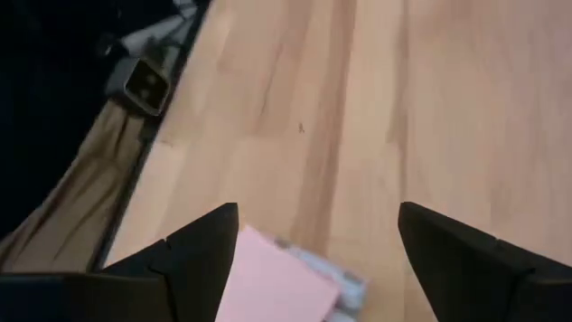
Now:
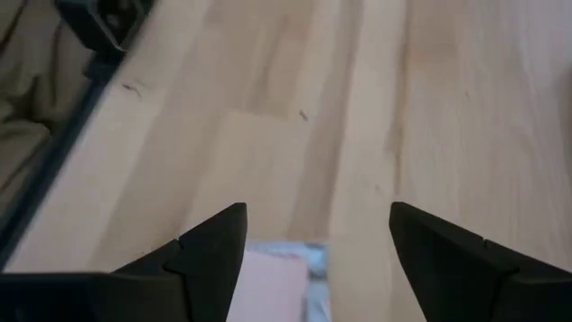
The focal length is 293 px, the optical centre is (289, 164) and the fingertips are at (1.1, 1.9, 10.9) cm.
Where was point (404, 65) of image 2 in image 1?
[405, 51]
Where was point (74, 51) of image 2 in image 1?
[133, 123]
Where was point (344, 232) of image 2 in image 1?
[349, 233]
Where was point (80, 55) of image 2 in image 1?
[137, 125]
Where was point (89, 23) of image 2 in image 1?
[130, 101]
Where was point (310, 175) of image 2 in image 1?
[310, 182]
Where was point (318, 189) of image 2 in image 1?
[319, 194]
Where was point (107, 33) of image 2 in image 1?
[143, 106]
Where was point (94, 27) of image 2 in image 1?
[134, 103]
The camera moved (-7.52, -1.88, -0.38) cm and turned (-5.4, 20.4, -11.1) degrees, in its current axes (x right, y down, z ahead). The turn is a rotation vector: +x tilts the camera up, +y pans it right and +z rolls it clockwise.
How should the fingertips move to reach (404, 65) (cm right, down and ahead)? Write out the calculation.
Match in image 1: (405, 51)
Lens distortion: small
Corrected for the turn = (405, 51) rotated by (5.4, -20.4, 11.1) degrees = (319, 43)
Parallax in x = 319 - 404 = -85 px
Pixels from centre = 319 - 289 = 30 px
Depth = (focal length * move right - pixels from centre * move ahead) / parallax = (293 * (-7.52) - 30 * (-0.38)) / (-85) = (-2203.36 - (-11.4)) / (-85) = -2191.96 / (-85) = 25.8 cm
Right of the camera = (x - centre x) * depth / focal length = (404 - 289) * 25.8 / 293 = 10.1 cm
Down from the camera = (y - centre y) * depth / focal length = (65 - 164) * 25.8 / 293 = -8.7 cm
From the fingertips = (right, down, depth) - fingertips = (10.1, -8.7, 25.8) - (1.1, 1.9, 10.9) = (9.0, -10.6, 14.9) cm
If I closed now, would that point be between the fingertips? no
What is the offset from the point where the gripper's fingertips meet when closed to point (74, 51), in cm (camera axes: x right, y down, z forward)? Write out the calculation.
Match in image 1: (133, 123)
Lens distortion: small
Corrected for the turn = (133, 123) rotated by (5.4, -20.4, 11.1) degrees = (-28, 23)
Parallax in x = -28 - 74 = -102 px
Pixels from centre = -28 - 289 = -317 px
Depth = (focal length * move right - pixels from centre * move ahead) / parallax = (293 * (-7.52) - (-317) * (-0.38)) / (-102) = (-2203.36 - 120.46) / (-102) = -2323.82 / (-102) = 22.8 cm
Right of the camera: about -17.0 cm
Down from the camera: about -8.9 cm
From the fingertips = (right, down, depth) - fingertips = (-17.0, -8.9, 22.8) - (1.1, 1.9, 10.9) = (-18.1, -10.8, 11.9) cm
If I closed now, would that point be between the fingertips? no
